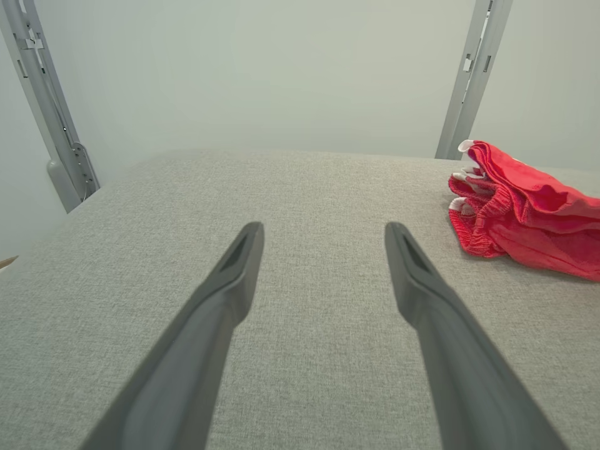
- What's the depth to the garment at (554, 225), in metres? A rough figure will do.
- Roughly 0.24 m.
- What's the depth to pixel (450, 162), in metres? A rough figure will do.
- Roughly 0.48 m.
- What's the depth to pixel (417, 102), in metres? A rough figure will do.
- Roughly 0.71 m.
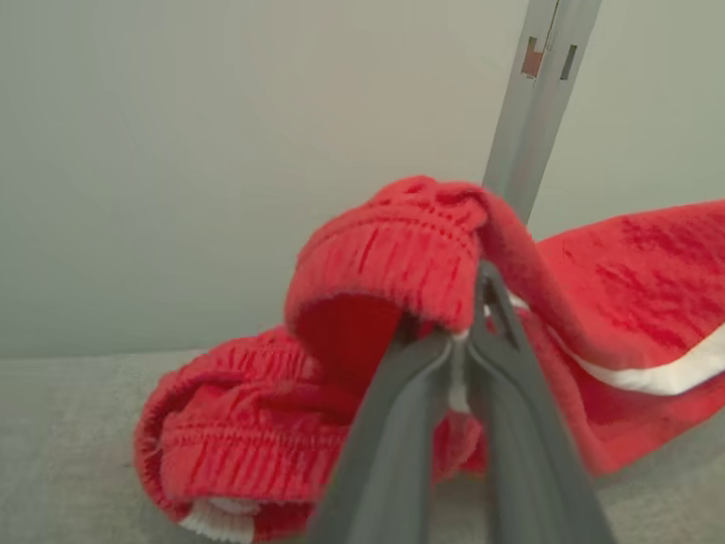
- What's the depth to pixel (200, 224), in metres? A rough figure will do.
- Roughly 0.49 m.
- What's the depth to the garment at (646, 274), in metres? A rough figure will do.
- Roughly 0.18 m.
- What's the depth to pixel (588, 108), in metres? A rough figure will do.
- Roughly 0.49 m.
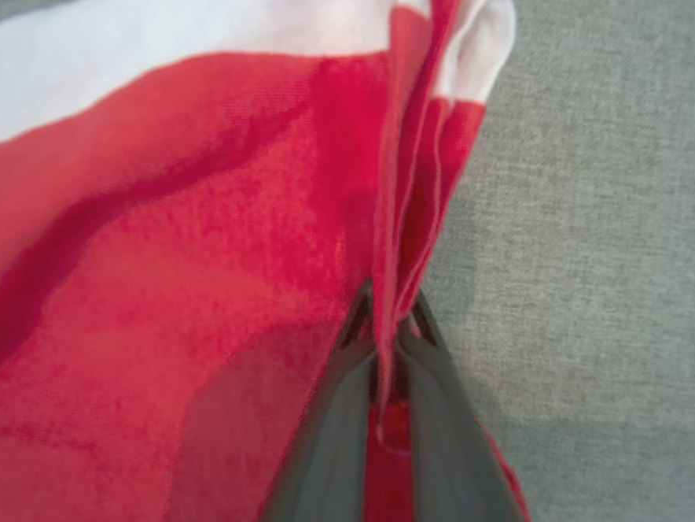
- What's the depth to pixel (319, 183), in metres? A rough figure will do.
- Roughly 0.10 m.
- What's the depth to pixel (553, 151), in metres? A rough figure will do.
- Roughly 0.10 m.
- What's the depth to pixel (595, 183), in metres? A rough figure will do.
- Roughly 0.10 m.
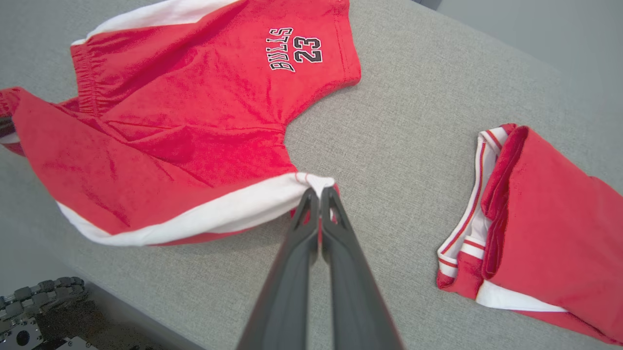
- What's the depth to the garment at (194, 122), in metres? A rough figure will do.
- Roughly 0.24 m.
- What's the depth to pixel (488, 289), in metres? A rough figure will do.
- Roughly 0.22 m.
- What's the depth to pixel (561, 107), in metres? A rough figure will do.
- Roughly 0.30 m.
